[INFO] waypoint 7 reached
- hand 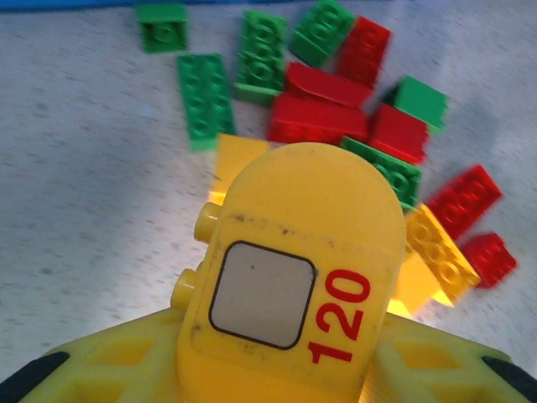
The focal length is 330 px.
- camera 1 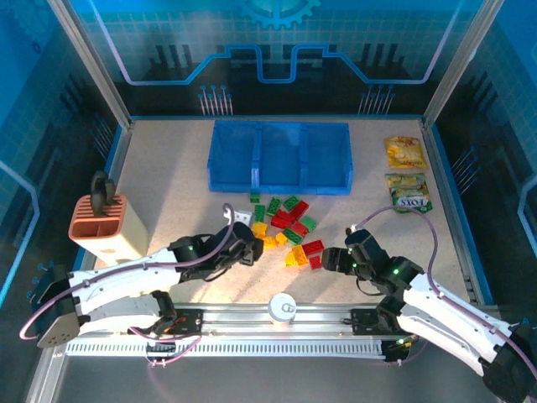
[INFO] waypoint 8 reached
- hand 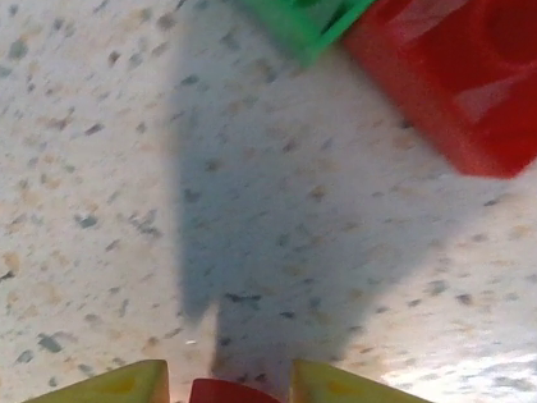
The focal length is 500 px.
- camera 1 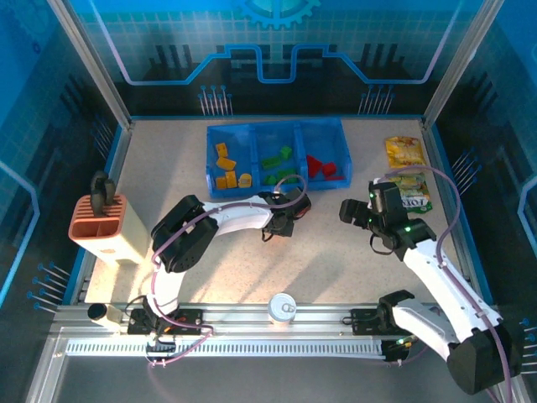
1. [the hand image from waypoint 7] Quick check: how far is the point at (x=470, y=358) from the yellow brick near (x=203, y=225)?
60mm
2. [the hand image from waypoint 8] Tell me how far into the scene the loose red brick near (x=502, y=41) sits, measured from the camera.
73mm
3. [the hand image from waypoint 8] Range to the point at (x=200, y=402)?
79mm
